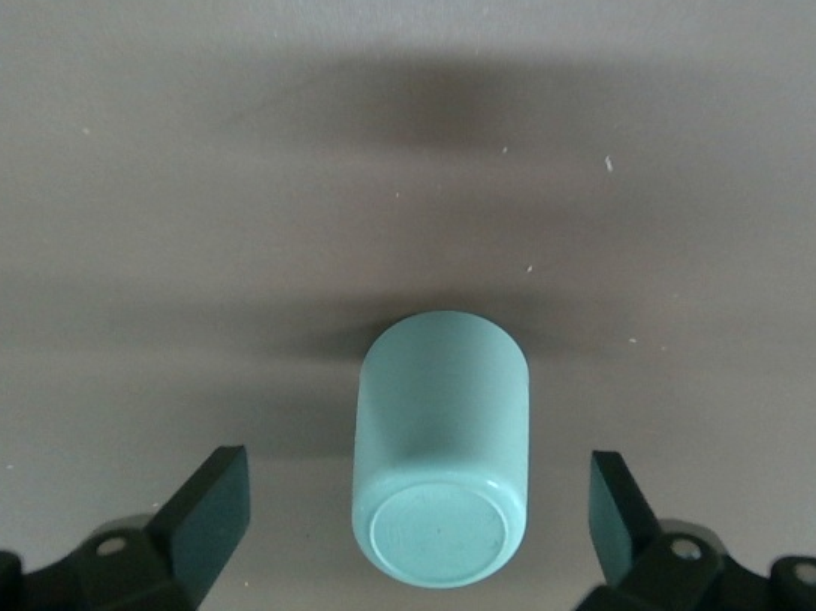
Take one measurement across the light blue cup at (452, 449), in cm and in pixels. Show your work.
Real size ≈ 6.1 cm
Opposite edges: (355, 446), (527, 453)
Size in the image = √((527 − 355)² + (453 − 446)²) = 172 px
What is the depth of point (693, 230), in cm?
23.3
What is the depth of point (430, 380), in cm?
21.1
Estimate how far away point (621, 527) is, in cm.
11.8
